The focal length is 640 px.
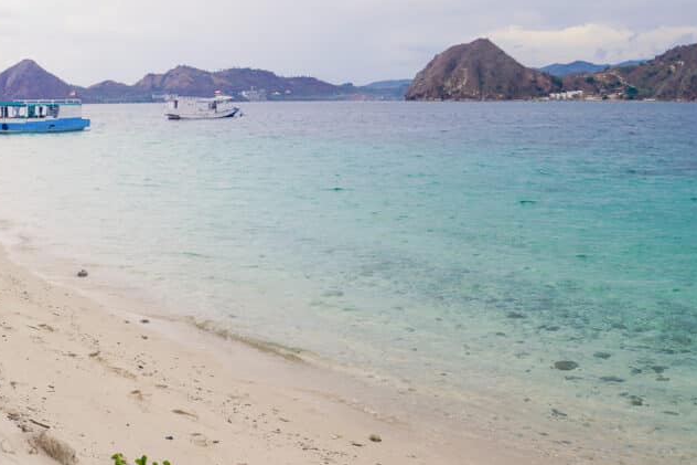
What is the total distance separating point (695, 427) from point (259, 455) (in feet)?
18.2

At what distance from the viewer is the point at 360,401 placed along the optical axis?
8.53 metres

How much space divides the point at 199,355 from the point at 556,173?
109ft

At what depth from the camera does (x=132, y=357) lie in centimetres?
865

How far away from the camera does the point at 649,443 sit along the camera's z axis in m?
8.01

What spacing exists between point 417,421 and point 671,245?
1512 cm

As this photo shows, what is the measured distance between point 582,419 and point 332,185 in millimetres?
24728

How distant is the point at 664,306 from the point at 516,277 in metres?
3.04

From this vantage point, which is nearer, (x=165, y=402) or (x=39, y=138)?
(x=165, y=402)

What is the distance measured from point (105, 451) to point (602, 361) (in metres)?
7.96

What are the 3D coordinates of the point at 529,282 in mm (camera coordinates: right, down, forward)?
(4091, 1128, 15363)

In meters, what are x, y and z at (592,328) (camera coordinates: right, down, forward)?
(4.32, 1.71, 12.18)

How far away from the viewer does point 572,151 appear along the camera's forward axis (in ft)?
177

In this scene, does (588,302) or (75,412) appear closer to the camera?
(75,412)

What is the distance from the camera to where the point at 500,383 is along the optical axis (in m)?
9.46

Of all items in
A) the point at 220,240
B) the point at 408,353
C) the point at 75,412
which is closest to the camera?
the point at 75,412

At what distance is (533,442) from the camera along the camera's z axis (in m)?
7.83

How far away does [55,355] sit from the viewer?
770cm

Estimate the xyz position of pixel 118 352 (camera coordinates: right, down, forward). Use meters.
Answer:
(-3.23, 1.69, 8.68)

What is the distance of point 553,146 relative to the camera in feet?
195

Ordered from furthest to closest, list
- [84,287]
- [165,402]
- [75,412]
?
[84,287] > [165,402] > [75,412]

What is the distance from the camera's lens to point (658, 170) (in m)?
41.6

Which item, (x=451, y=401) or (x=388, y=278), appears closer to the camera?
(x=451, y=401)
